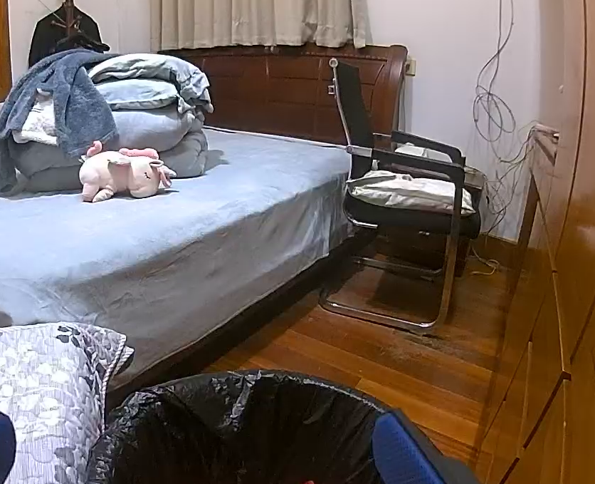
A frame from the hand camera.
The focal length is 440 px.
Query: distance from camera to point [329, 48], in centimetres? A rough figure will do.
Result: 232 centimetres
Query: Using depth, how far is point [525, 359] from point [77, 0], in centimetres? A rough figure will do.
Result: 327 centimetres
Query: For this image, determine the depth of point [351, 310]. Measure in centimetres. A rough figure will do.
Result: 166 centimetres
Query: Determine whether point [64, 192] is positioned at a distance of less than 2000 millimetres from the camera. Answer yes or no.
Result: yes
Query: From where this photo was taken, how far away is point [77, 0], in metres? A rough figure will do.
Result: 2.50 metres
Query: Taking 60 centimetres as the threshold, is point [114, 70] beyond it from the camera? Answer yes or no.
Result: yes
